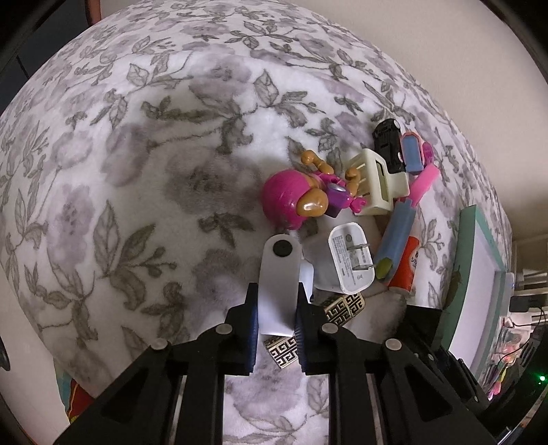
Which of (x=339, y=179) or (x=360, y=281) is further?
(x=339, y=179)

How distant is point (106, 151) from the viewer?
0.424 ft

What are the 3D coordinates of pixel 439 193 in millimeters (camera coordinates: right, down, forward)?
(231, -58, 220)

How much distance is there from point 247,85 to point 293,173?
125 mm

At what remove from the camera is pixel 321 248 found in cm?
12.7

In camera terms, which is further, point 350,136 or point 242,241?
point 350,136

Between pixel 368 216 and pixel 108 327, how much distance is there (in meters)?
0.237

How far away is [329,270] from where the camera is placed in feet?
0.407

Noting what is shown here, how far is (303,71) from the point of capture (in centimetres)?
19.5

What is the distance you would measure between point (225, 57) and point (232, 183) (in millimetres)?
159

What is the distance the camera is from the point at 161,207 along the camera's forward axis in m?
0.136

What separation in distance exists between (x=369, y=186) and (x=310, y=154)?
0.172 ft

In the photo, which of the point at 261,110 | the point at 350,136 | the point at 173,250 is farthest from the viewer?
the point at 350,136

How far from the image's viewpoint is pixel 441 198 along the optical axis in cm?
21.9

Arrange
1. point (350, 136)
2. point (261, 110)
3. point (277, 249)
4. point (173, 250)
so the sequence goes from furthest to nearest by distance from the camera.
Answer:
point (350, 136)
point (261, 110)
point (173, 250)
point (277, 249)

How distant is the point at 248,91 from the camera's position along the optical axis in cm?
17.0

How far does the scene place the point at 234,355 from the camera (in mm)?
65

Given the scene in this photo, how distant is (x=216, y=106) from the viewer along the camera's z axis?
0.523 feet

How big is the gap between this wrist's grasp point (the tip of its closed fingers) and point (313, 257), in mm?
35

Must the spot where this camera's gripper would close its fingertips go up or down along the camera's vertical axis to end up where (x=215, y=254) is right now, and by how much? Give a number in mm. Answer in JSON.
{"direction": "up", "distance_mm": 21}

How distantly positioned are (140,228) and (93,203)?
0.054 meters

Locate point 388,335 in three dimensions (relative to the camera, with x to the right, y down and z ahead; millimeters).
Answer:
(111, 97, 164)

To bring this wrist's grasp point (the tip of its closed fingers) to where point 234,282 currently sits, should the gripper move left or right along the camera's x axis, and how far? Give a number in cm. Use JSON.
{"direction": "left", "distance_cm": 2.6}

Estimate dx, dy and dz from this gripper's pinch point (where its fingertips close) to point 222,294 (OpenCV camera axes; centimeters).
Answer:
(-3.4, 0.5, 0.6)

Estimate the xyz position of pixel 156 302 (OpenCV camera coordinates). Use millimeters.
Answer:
(-80, 46, 124)

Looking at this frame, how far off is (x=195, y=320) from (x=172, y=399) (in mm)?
84

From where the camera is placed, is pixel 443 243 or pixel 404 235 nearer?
pixel 404 235
